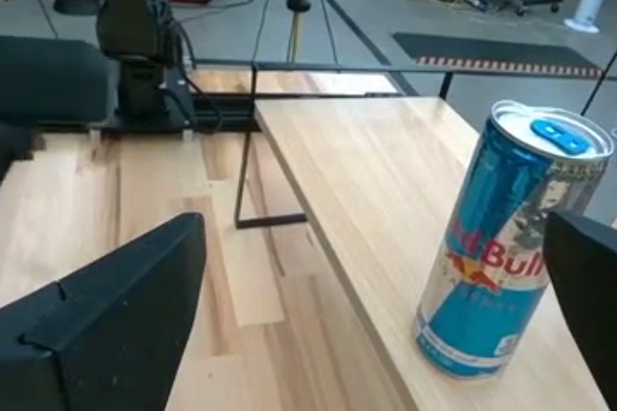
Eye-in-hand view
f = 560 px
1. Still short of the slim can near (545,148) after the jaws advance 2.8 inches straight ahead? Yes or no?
yes
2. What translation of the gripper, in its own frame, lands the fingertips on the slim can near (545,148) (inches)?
3.0 inches to the right, 1.0 inches down, 4.3 inches forward
